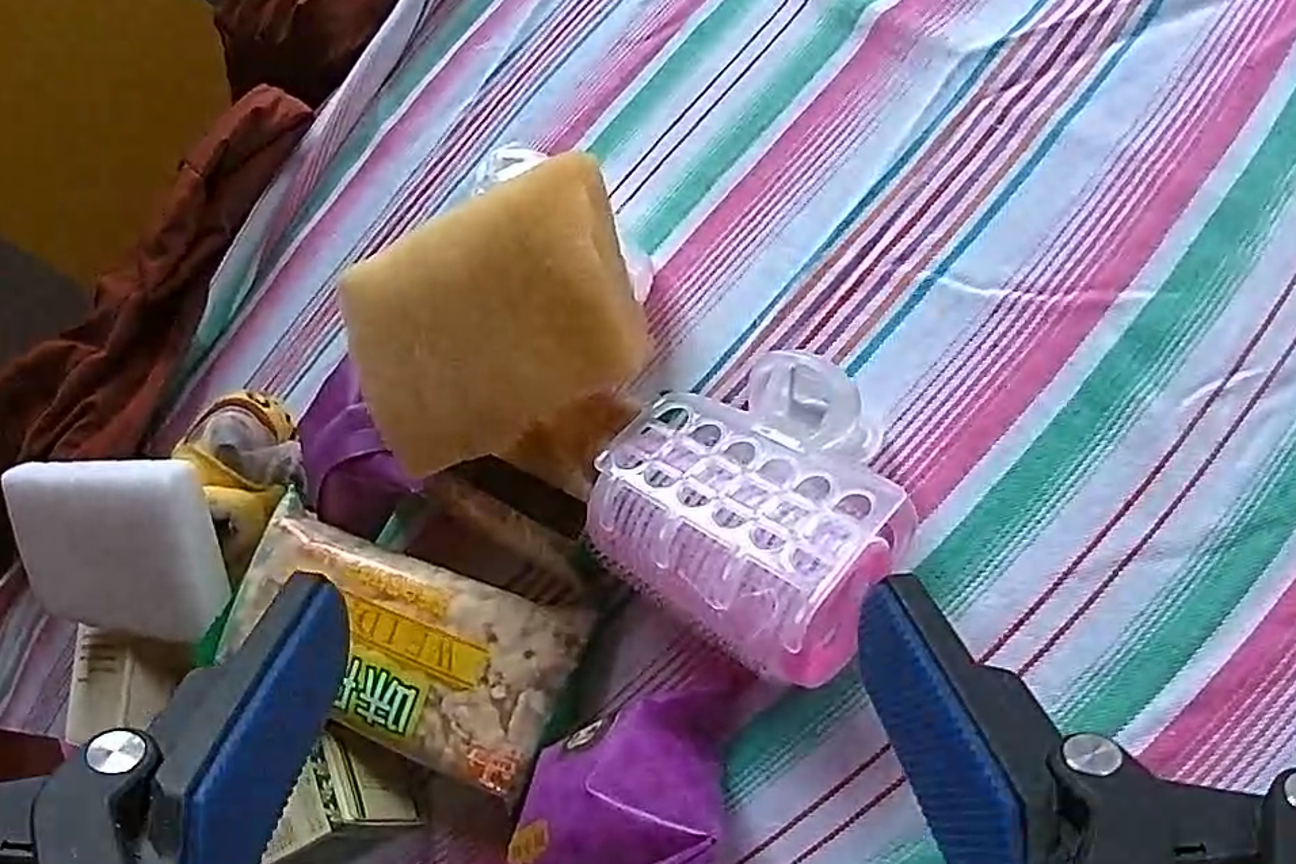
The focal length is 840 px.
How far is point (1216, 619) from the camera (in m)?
0.121
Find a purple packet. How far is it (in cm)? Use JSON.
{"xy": [613, 819], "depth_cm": 13.8}
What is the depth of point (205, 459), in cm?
25.1
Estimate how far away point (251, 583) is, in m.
0.215
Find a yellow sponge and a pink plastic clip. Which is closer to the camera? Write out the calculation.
Yellow sponge: pixel (491, 311), depth ≈ 18.9 cm
Pink plastic clip: pixel (740, 548), depth ≈ 15.6 cm
Comparison: 15.6 < 18.9
Closer: pink plastic clip
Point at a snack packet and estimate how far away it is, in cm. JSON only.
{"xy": [430, 670], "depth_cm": 19.3}
